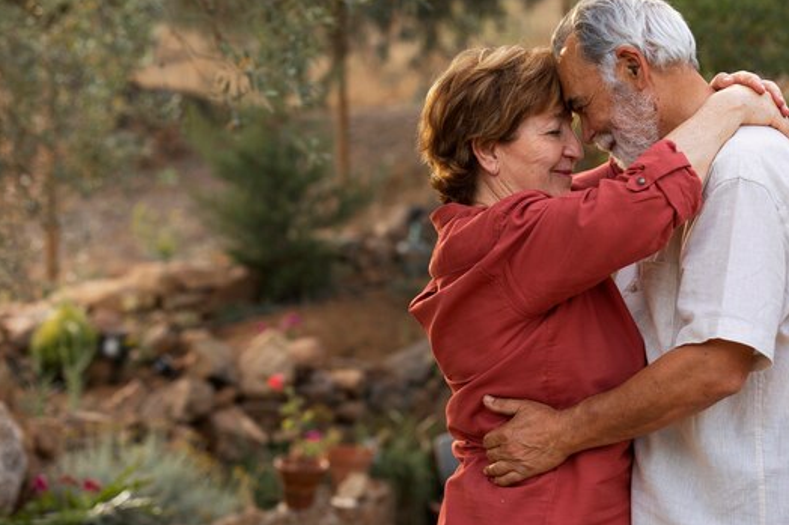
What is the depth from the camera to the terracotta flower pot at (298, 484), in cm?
590.2
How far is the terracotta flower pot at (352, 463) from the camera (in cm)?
666.0
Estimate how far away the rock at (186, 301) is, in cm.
1005.5
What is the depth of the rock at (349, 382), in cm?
841.4
